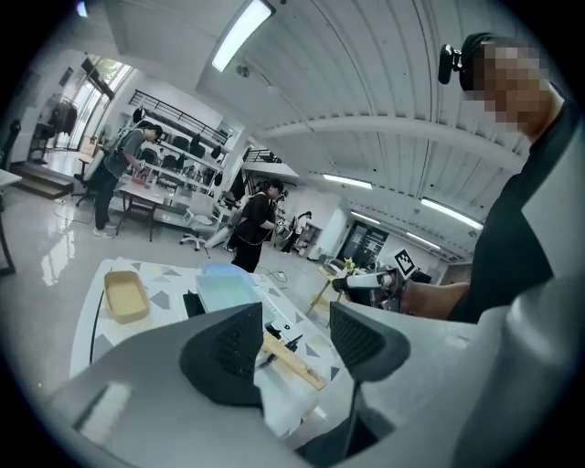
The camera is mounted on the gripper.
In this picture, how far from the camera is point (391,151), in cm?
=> roughly 175.3 cm
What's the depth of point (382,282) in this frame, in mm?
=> roughly 250 mm
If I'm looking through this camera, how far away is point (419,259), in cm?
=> roughly 400.3 cm
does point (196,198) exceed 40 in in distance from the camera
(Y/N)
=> Y
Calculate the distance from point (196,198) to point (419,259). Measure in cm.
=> roughly 665.9 cm
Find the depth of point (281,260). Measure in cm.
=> roughly 371.0 cm
